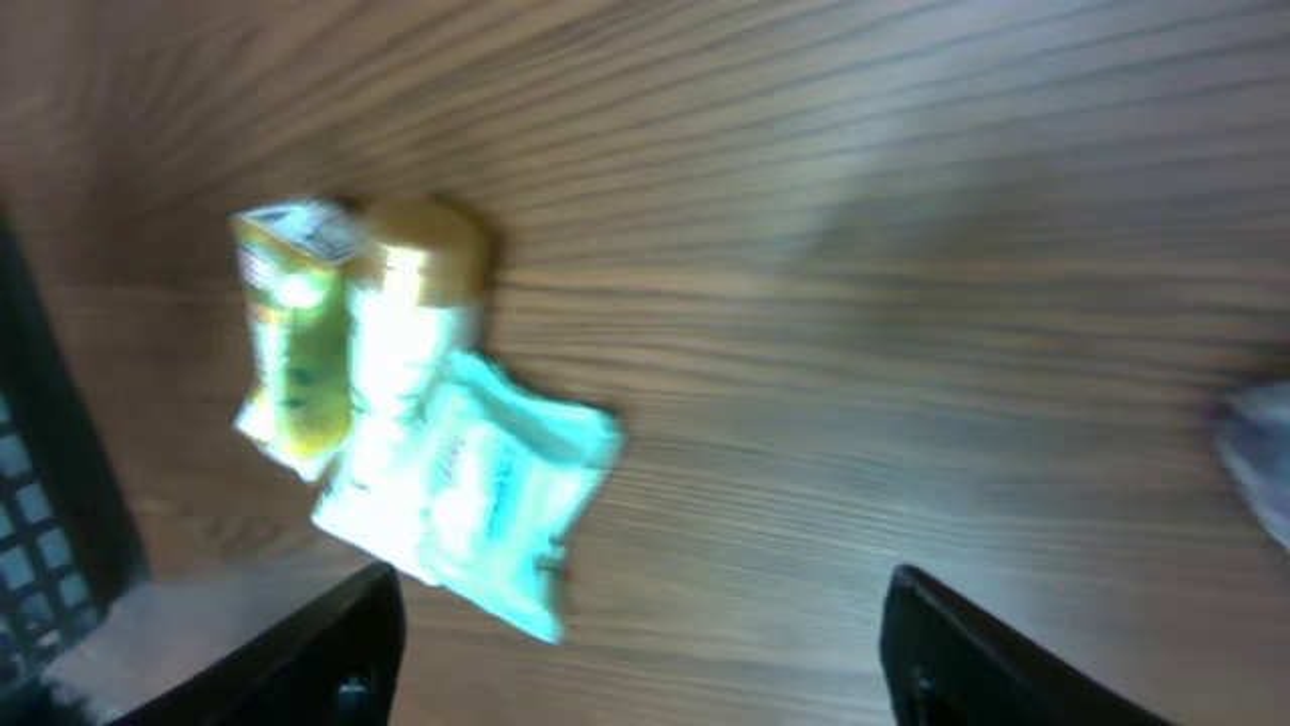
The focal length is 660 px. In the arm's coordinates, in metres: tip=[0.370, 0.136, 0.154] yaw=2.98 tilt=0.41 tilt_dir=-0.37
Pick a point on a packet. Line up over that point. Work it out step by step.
Packet: at (297, 234)
Where the gripper would land: (820, 317)
Gap right in the picture ≈ -0.209 m
Gap up in the picture ≈ 0.023 m
Picture right, in the arm's axes = (cos(yaw), sin(yaw)) = (cos(2.98), sin(2.98)) = (-0.987, 0.161)
Picture up, in the arm's axes = (-sin(yaw), cos(yaw)) = (-0.161, -0.987)
Move = gap right × picture right + gap up × picture up = -0.209 × (-0.987, 0.161) + 0.023 × (-0.161, -0.987) = (0.203, -0.056) m
Target = tip + move = (0.370, 0.136) + (0.203, -0.056) = (0.573, 0.080) m
Distance to move = √(0.203² + (-0.056)²) = 0.211 m
Already lined up (within 0.02 m)? 0.211 ≥ 0.02, so no
